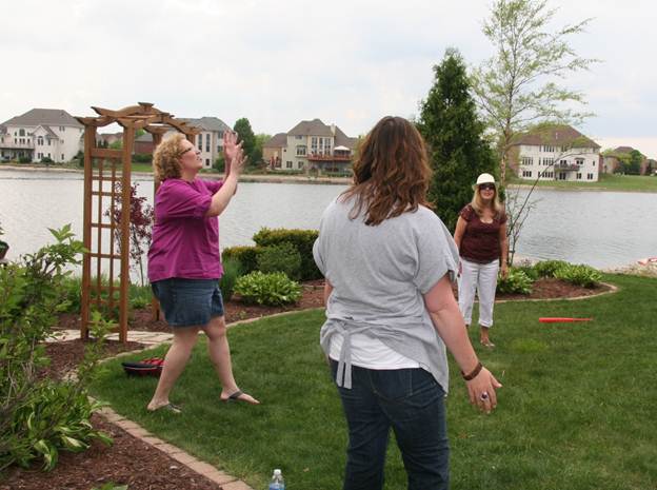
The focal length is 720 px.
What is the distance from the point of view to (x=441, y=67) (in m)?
13.1

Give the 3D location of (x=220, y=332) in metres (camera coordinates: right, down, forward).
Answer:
(-0.77, 0.62, 5.15)

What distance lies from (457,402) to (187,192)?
255 centimetres

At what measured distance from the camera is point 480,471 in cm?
413

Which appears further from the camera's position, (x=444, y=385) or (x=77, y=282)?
(x=77, y=282)

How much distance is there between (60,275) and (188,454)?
1.31m

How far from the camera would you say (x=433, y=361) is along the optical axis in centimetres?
264

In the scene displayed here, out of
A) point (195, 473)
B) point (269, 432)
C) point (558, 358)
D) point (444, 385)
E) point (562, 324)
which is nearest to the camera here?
point (444, 385)

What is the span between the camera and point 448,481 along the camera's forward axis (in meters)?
2.72

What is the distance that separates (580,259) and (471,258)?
1599 centimetres

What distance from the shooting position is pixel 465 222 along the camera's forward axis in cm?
746

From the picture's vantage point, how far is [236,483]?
393 cm

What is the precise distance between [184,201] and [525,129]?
13.4m

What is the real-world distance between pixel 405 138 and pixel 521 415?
10.2ft

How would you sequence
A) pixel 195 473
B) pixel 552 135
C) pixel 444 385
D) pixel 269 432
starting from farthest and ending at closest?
1. pixel 552 135
2. pixel 269 432
3. pixel 195 473
4. pixel 444 385

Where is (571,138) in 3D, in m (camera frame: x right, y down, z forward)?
(5.81, -2.55, 17.23)

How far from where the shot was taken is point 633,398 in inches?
220

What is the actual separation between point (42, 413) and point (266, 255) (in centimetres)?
783

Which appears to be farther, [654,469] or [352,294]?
[654,469]

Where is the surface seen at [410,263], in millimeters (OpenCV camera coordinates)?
(295, 69, 2604)

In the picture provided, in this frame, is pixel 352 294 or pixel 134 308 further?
pixel 134 308

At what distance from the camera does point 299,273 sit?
1225 cm

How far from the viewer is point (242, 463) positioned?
13.8ft
